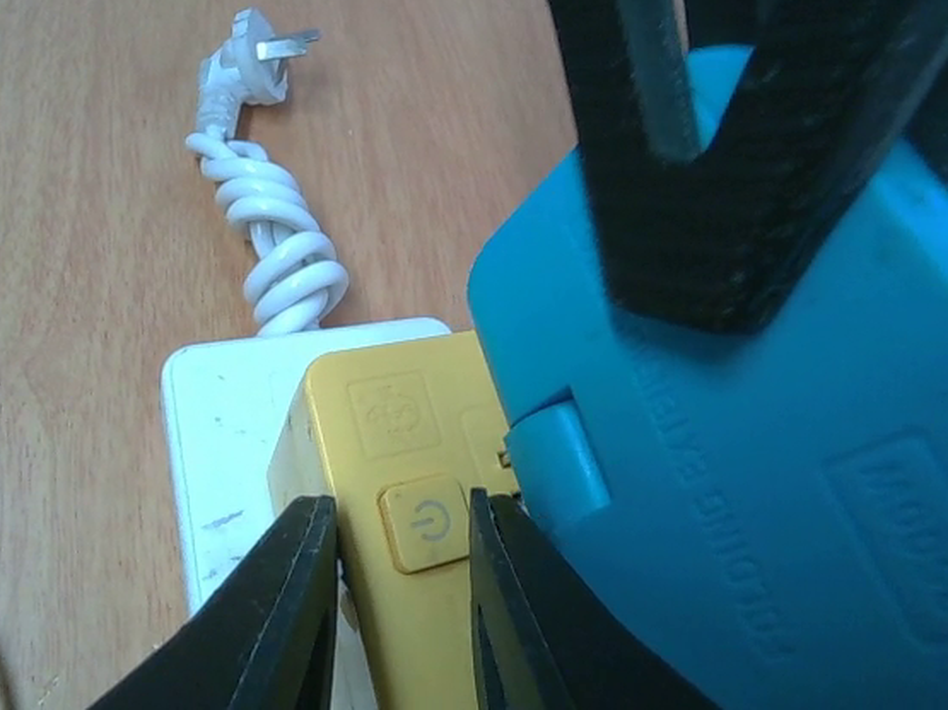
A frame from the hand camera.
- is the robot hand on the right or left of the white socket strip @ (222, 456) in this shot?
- right
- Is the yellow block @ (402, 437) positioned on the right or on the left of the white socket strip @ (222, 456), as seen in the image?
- right
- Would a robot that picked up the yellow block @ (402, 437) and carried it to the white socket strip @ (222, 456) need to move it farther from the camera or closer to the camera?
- farther
